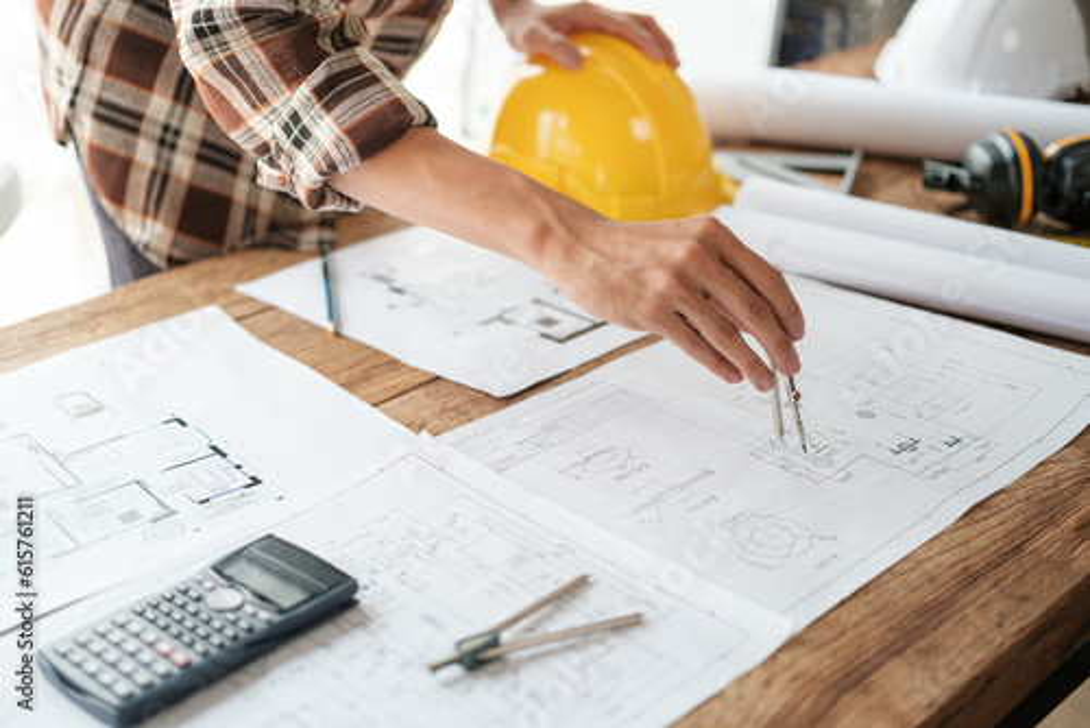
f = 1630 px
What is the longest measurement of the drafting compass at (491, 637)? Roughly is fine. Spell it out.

fourteen centimetres

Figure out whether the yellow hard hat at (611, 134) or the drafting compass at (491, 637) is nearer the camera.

the drafting compass

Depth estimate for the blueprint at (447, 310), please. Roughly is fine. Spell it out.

one hundred forty-nine centimetres

